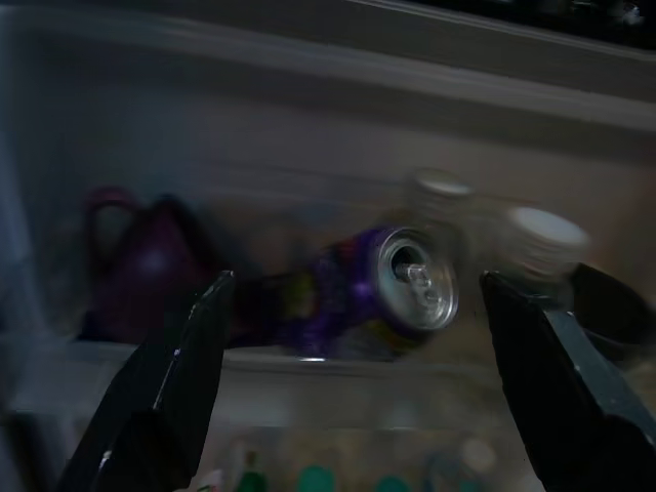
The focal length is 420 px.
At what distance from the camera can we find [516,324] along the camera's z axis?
0.088m

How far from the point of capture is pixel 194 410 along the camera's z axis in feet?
0.258

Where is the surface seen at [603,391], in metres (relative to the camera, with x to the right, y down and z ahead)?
(0.043, 0.023, 0.066)

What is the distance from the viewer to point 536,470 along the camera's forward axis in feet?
0.260

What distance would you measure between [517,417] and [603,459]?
21 mm

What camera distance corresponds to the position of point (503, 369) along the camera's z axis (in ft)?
0.306

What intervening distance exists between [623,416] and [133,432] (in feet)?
0.244

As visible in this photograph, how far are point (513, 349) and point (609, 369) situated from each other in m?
0.020

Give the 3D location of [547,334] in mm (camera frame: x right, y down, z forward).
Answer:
(40, 17, 77)

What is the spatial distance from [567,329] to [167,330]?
0.074 m

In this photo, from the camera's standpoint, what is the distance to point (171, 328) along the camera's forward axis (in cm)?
7.9

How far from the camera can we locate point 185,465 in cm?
7.5

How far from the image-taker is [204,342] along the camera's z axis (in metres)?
0.085

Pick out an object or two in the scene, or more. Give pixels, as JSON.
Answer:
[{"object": "can", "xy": [395, 282]}]

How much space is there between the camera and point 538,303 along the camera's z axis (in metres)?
0.083
